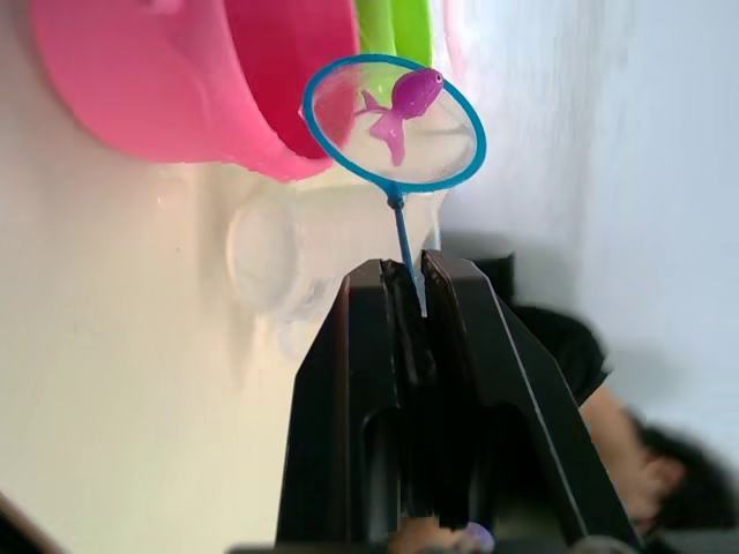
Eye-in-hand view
Looking at the point at <110, 326> and the pink fish at <398, 99>, the camera sits closer to the pink fish at <398, 99>.
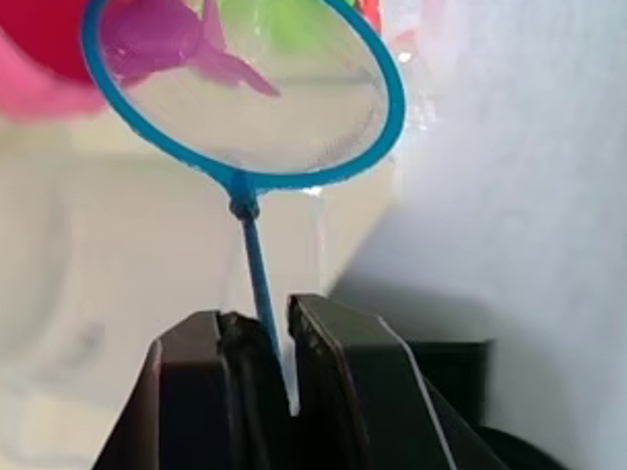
Looking at the point at <153, 382> and the pink fish at <161, 34>, the camera sits closer to the point at <153, 382>.
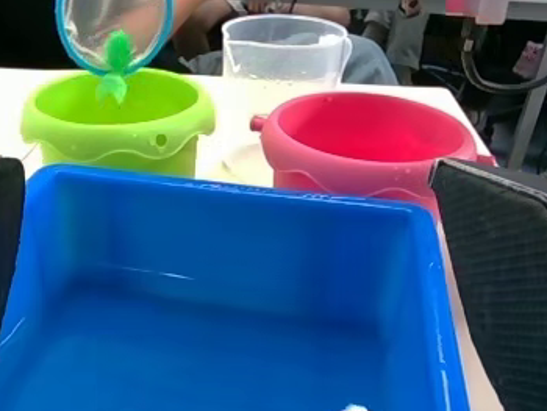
Looking at the tiny bright-green toy fish at <113, 49> and the point at <363, 185>, the camera sits closer to the point at <363, 185>.
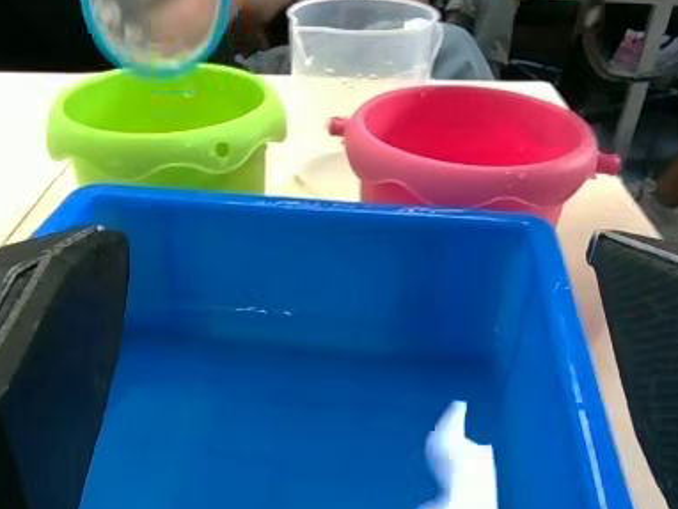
Looking at the point at <529, 305> and the point at <29, 371>, the camera sits closer to the point at <29, 371>.
